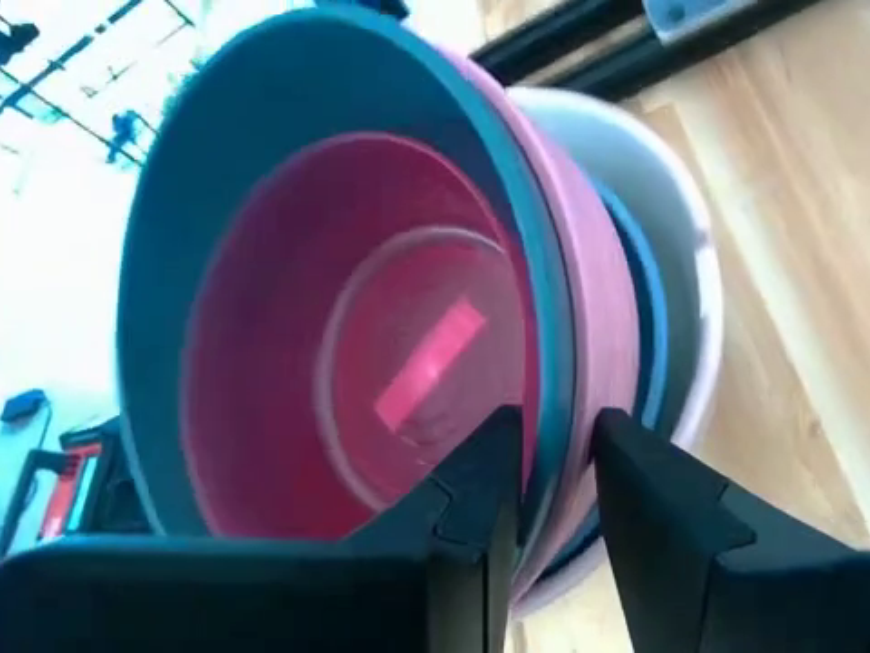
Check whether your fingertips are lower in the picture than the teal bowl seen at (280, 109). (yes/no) Yes.
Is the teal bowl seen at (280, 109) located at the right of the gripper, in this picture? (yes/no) No
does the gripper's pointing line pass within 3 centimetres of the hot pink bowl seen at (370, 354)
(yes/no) No
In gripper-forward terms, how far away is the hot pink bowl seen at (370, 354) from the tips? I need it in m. 0.083 metres along the approach axis.
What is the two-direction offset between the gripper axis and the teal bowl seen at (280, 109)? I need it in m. It's 0.070 metres left and 0.058 metres up.
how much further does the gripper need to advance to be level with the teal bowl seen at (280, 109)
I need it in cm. 7.3 centimetres along the approach axis.
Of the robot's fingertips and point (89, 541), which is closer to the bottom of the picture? Point (89, 541) is nearer the bottom of the picture than the robot's fingertips.
